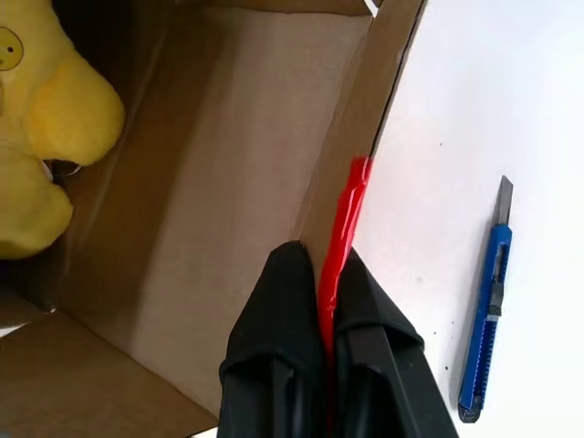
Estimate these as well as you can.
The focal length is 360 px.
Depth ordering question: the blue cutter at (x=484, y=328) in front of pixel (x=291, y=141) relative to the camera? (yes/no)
No.
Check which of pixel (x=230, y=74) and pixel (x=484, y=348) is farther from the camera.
Pixel (x=484, y=348).
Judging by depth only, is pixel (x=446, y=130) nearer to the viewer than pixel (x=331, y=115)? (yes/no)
No.
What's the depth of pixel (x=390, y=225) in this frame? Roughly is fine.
0.22 m.
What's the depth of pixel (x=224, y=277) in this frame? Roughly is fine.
0.14 m.
